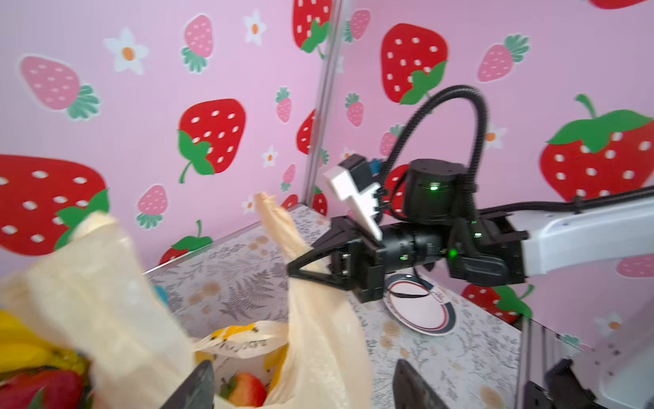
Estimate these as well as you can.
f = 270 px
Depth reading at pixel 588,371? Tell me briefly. Estimated at 392 mm.
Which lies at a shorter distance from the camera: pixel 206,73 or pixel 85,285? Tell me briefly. Closer: pixel 85,285
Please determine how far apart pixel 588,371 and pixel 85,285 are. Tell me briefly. Close to 582 mm.
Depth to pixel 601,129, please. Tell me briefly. It's roughly 560 mm from the lens.
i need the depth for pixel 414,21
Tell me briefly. 691 mm from the camera.
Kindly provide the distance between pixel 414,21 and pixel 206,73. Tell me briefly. ~509 mm
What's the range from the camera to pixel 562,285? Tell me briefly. Estimated at 659 mm.
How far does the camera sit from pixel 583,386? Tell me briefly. Depth: 392 mm.
